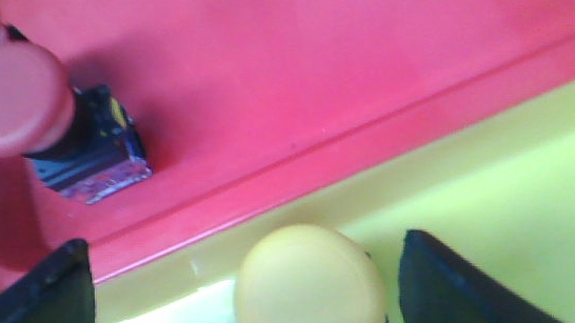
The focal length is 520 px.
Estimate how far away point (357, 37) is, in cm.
23.4
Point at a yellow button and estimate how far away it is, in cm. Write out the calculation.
Position in the image: (311, 291)
Endpoints: (237, 314), (384, 291)
Size in the image = sqrt((384 - 237)**2 + (314 - 291)**2) = 149 px
Real size ~ 3.7 cm
Depth = focal length * real size / size in the image = 520 * 3.7 / 149 = 12.9 cm
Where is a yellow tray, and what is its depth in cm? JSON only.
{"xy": [495, 187], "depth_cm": 20.3}
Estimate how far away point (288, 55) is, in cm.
23.8
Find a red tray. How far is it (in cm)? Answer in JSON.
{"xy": [286, 40], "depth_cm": 24.0}
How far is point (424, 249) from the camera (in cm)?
10.2
